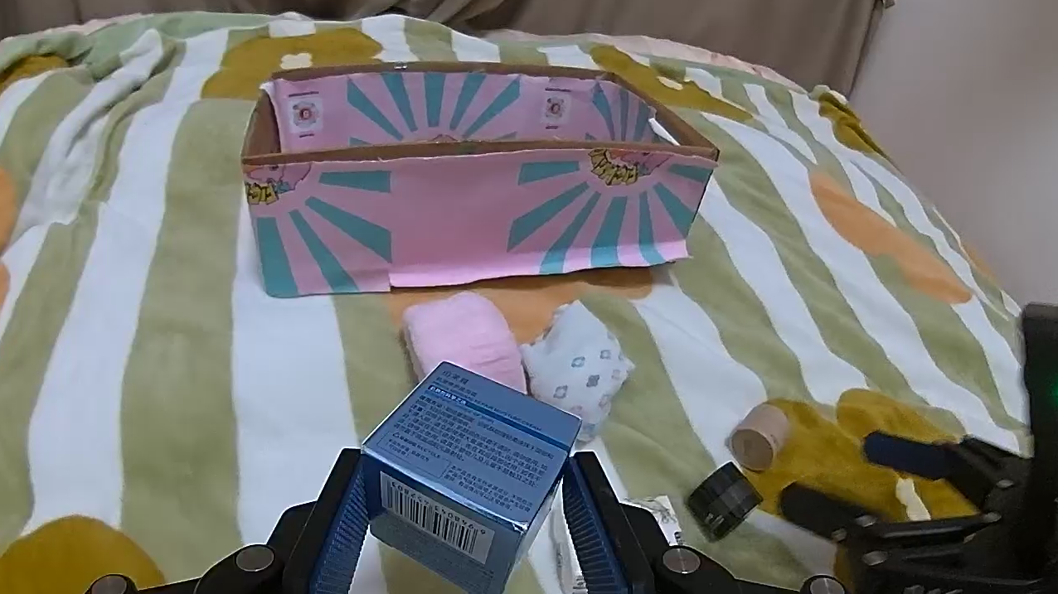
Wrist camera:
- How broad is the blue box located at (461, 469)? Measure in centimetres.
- about 3.8 cm
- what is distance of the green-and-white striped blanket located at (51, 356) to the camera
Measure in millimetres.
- about 274 mm
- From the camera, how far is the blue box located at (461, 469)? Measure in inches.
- about 3.8 in
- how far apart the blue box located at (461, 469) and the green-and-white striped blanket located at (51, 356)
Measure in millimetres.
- about 345 mm
